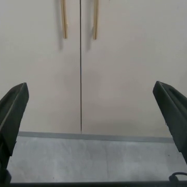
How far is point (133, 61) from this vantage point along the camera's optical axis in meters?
0.55

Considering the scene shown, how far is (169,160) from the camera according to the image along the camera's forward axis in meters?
0.81

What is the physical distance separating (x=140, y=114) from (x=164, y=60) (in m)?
0.25

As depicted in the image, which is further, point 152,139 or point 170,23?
point 152,139

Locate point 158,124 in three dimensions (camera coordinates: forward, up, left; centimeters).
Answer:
(75.3, -13.4, -27.8)

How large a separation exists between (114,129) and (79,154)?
21.3cm

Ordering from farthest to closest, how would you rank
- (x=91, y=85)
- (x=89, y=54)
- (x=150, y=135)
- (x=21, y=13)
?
1. (x=150, y=135)
2. (x=91, y=85)
3. (x=89, y=54)
4. (x=21, y=13)

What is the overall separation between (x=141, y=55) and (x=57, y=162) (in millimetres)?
592

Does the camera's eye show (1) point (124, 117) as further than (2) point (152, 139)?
No

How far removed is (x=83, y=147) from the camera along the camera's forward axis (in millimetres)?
842

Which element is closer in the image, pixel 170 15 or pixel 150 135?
pixel 170 15

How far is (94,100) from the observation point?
651 millimetres

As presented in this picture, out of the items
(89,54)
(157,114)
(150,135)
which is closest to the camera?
(89,54)

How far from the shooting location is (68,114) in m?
0.69

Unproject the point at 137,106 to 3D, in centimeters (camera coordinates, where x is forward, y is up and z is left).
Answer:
(67.9, -5.2, -17.0)

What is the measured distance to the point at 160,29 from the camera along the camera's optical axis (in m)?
0.49

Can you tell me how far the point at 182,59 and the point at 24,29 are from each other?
19.30 inches

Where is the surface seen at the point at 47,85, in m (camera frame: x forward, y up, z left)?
(0.600, 0.027, 0.168)

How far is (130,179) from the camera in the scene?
730 mm

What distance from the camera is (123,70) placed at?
56.9 cm

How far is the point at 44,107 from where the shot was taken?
0.67 meters

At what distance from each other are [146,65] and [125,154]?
466mm

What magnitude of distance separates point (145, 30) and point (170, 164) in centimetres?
62.4
